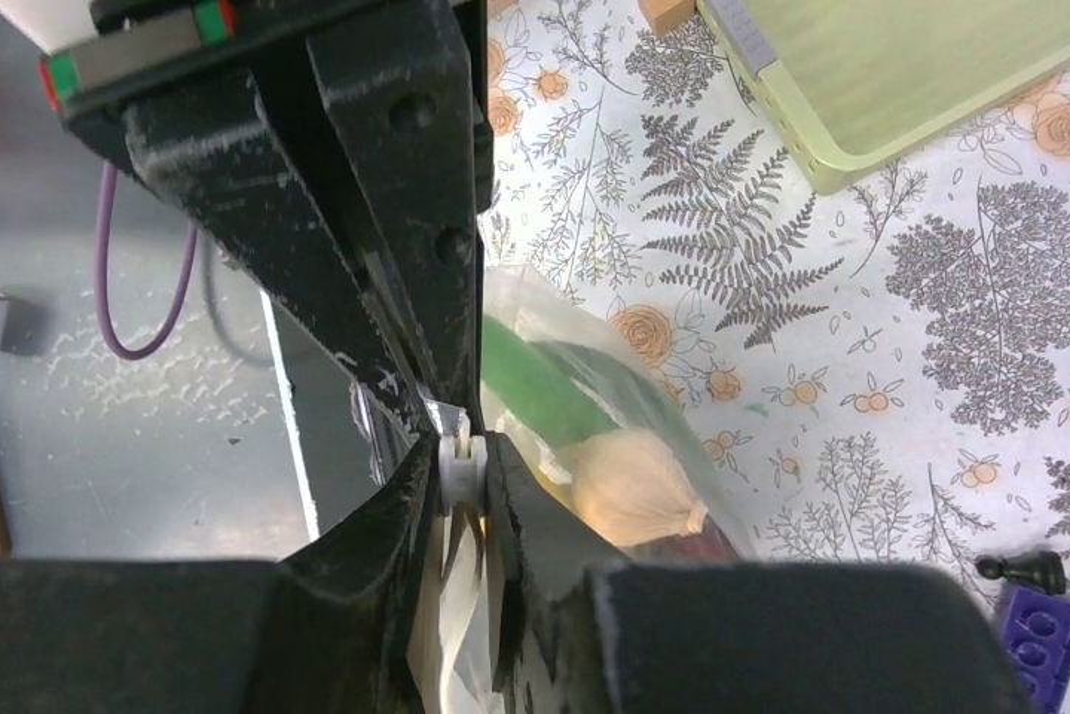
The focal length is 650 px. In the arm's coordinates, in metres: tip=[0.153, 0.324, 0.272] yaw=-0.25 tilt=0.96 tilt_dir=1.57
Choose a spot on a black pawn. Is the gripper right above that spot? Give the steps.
Black pawn: pixel (1023, 565)
Spot straight below the gripper: (544, 425)
Gap right in the image ≈ 0.207 m
Gap up in the image ≈ -0.077 m
Image right, in the arm's axes = (cos(yaw), sin(yaw)) = (cos(-0.25), sin(-0.25)) = (0.969, -0.247)
Image up, in the arm's axes = (-sin(yaw), cos(yaw)) = (0.247, 0.969)
Move = gap right × image right + gap up × image up = 0.207 × (0.969, -0.247) + (-0.077) × (0.247, 0.969) = (0.182, -0.126) m
Goal = tip + move = (0.153, 0.324) + (0.182, -0.126) = (0.335, 0.198) m
Length of the move = √(0.182² + (-0.126)²) = 0.221 m
Lined up (within 0.02 m)? 0.221 ≥ 0.02, so no
